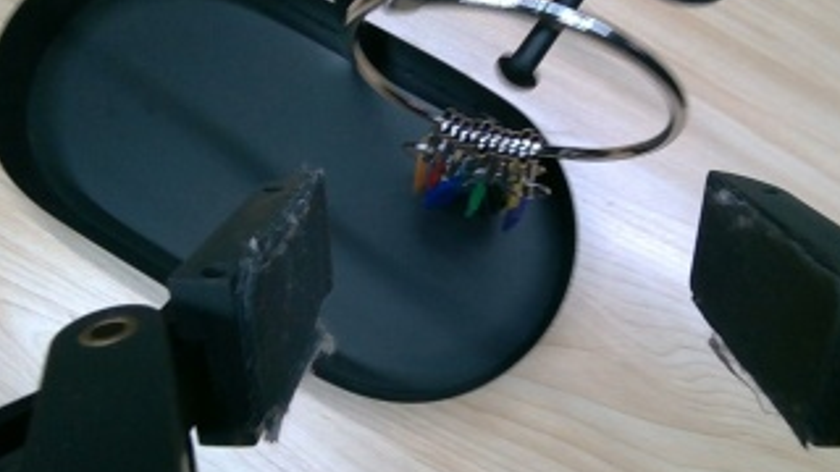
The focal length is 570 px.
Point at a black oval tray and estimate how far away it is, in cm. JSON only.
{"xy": [174, 87], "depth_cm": 29.8}
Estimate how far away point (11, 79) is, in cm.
28.3
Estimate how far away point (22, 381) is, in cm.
26.4
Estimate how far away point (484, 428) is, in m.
0.272
